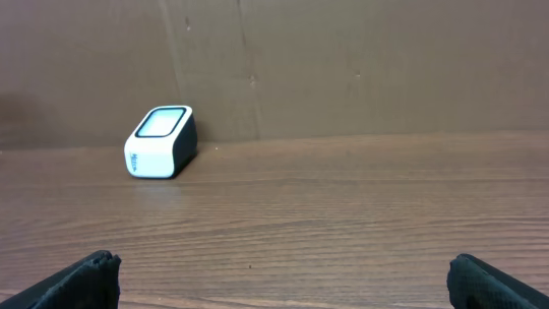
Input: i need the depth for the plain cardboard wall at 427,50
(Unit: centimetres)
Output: 53.8
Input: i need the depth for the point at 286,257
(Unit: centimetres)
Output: 35.8
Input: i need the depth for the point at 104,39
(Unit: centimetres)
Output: 63.1
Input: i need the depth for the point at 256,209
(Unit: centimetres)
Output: 44.6
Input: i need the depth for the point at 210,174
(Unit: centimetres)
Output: 55.4
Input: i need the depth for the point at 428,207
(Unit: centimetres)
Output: 40.2
